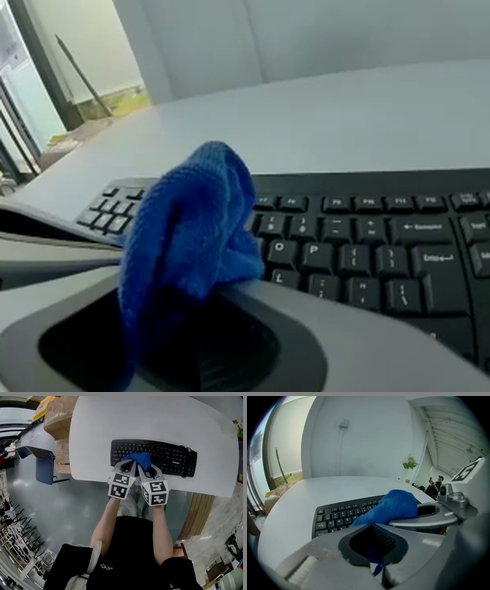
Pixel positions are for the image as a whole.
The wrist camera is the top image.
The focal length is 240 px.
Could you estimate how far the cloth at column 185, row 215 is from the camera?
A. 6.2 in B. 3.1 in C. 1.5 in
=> B
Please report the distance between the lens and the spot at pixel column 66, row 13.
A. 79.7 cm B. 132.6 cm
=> A
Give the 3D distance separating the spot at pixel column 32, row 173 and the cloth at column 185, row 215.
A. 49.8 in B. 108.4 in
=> B
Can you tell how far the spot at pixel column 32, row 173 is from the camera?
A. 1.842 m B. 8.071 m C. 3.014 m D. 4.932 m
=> A
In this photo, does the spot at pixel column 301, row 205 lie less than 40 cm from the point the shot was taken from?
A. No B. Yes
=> B
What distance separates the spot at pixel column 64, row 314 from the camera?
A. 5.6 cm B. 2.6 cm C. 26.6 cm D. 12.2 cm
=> A
